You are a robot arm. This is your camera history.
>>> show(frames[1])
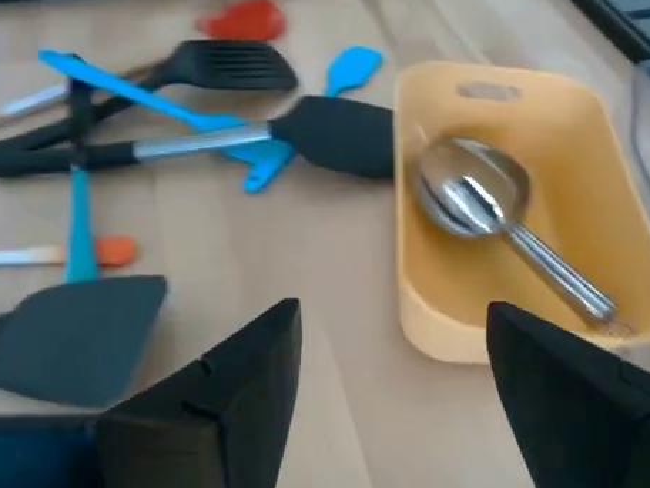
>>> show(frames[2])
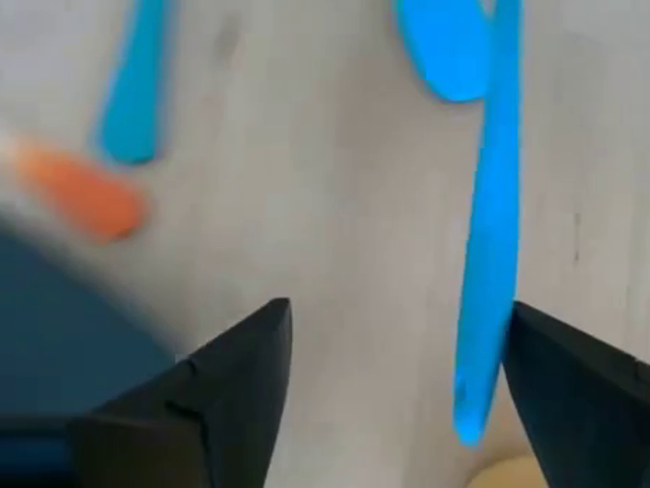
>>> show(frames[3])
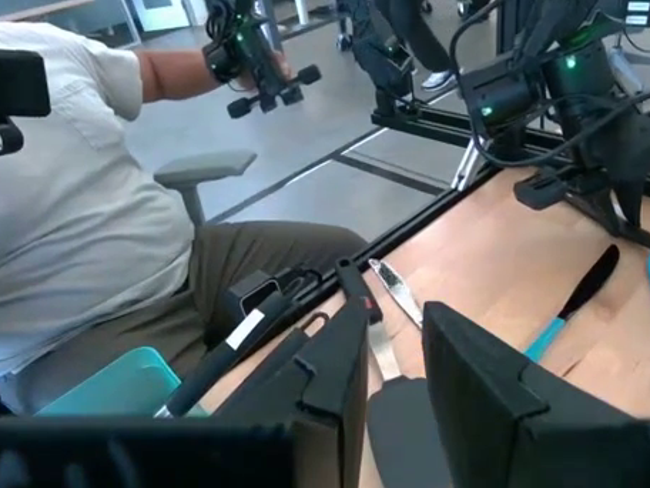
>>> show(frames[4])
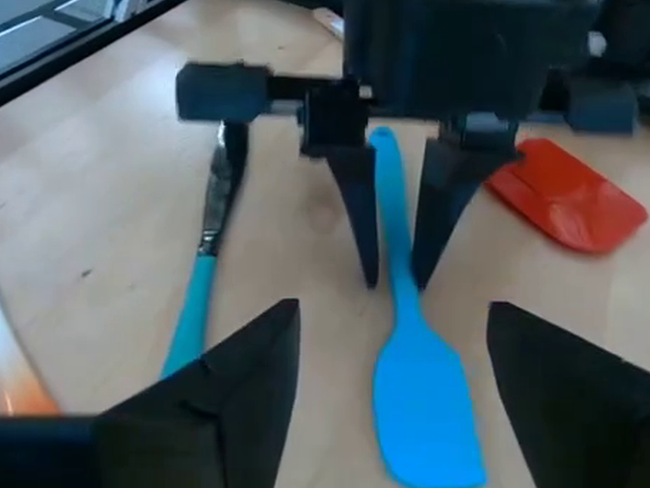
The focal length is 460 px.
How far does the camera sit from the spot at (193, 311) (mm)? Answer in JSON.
{"answer_mm": 210}
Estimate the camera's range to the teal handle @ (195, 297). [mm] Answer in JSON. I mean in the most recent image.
{"answer_mm": 214}
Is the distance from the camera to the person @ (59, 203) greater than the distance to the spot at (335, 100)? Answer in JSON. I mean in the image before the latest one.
{"answer": false}
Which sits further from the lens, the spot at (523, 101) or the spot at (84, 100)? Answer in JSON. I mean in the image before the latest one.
{"answer": "spot at (84, 100)"}
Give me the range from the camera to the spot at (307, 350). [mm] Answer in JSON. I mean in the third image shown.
{"answer_mm": 79}
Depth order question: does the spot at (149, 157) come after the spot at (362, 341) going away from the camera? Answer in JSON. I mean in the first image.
{"answer": true}
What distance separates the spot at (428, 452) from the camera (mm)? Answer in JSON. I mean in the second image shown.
{"answer_mm": 184}
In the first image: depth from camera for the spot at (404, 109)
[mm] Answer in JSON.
{"answer_mm": 325}
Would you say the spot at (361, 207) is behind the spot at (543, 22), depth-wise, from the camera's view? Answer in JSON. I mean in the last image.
{"answer": true}
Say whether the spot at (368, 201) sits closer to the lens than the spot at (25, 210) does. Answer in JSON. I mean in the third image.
{"answer": false}
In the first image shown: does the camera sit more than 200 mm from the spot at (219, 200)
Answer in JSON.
{"answer": true}
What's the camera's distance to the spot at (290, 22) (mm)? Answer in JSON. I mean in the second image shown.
{"answer_mm": 192}
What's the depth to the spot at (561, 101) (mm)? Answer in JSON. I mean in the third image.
{"answer_mm": 412}
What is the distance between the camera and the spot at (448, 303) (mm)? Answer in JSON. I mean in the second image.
{"answer_mm": 189}
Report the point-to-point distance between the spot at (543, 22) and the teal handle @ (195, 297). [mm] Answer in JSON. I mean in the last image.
{"answer_mm": 173}
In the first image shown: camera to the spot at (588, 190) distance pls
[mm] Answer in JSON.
{"answer_mm": 303}
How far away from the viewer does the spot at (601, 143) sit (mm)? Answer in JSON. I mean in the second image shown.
{"answer_mm": 199}
